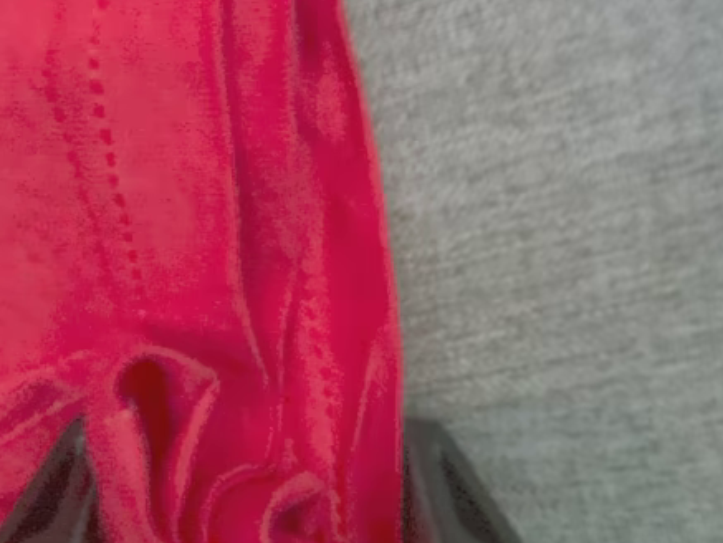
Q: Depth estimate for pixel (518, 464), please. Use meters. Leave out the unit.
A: 0.095
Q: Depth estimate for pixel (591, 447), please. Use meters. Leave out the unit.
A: 0.094
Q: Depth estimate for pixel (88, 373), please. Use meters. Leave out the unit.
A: 0.101
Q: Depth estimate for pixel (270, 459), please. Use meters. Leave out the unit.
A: 0.099
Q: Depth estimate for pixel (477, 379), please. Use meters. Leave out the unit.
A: 0.095
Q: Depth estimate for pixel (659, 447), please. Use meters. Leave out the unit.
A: 0.094
